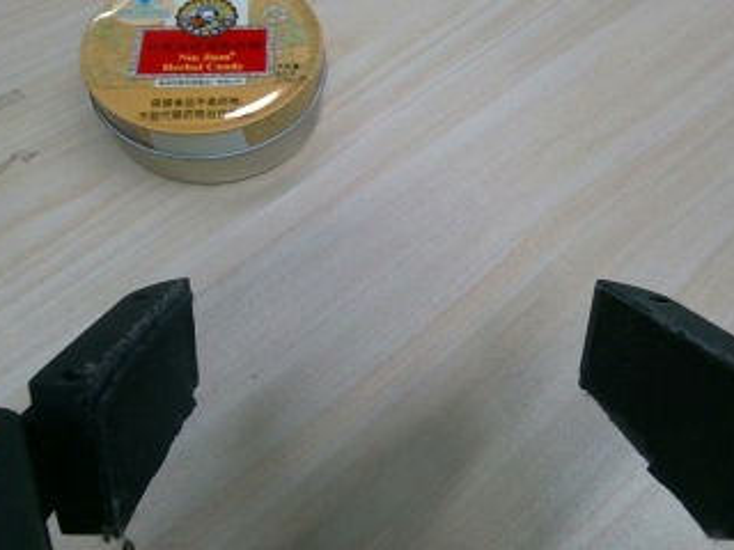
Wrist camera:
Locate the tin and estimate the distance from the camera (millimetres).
(205,88), 135 mm

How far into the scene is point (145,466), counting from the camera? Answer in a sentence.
It's 72 mm away.

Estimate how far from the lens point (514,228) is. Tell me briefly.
151 mm, roughly.

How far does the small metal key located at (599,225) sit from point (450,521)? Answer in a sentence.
This photo doesn't show any small metal key.

